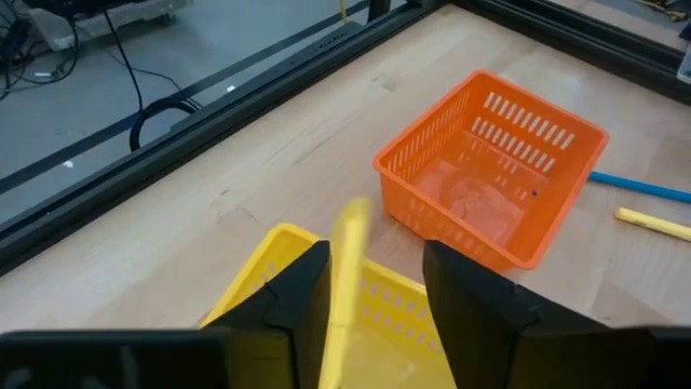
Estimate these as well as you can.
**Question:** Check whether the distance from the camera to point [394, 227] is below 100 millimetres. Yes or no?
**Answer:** no

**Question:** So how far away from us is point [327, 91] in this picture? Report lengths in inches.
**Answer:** 14.0 inches

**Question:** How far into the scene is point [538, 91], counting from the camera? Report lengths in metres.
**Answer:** 0.379 metres

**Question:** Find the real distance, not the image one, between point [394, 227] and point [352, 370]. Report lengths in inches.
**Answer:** 4.1 inches

